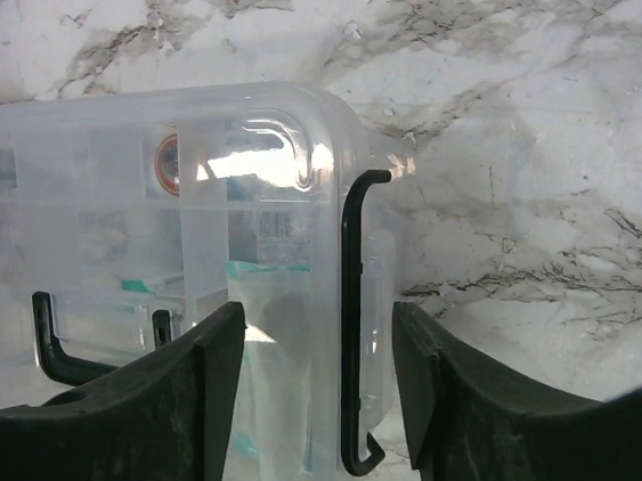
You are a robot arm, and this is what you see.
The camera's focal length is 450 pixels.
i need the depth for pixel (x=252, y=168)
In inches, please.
6.0 inches

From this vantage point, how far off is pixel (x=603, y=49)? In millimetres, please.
215 millimetres

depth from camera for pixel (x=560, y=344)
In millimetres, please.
238 millimetres

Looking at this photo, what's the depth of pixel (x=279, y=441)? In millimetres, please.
165 millimetres

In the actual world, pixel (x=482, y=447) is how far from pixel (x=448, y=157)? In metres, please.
0.210 metres

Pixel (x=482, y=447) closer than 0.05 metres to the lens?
no

